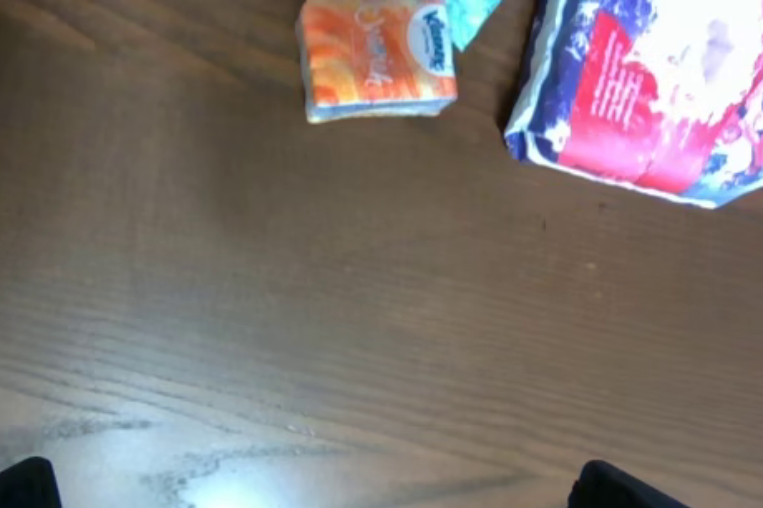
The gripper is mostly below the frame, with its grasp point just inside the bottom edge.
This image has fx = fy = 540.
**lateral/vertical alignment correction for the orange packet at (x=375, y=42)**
31 mm to the right, then 70 mm up

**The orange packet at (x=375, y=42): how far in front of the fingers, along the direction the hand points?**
~206 mm

